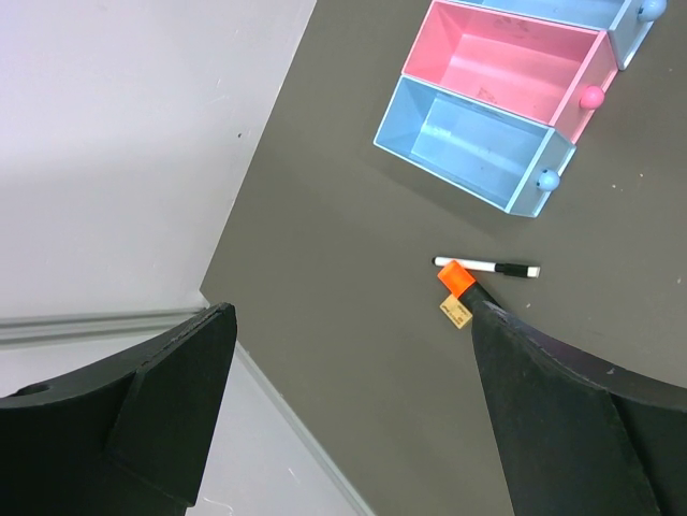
Find the depth of the surface at (506, 237). Measure in centimetres. Answer in JSON. -> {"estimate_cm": 42}
Checking: how far is the surface at (413, 77) from my camera right now in centimetres? Answer in JSON. -> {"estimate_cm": 41}
Checking: how far is the surface at (585, 438) from the surface at (506, 237) in centimetres? Answer in JSON. -> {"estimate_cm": 37}
I need to know if the surface at (585, 438) is closer than 3 cm to the camera. Answer in JSON. -> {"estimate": false}
What's the z-distance of the surface at (177, 332) from the camera in centimetres? Answer in JSON. -> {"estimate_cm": 11}
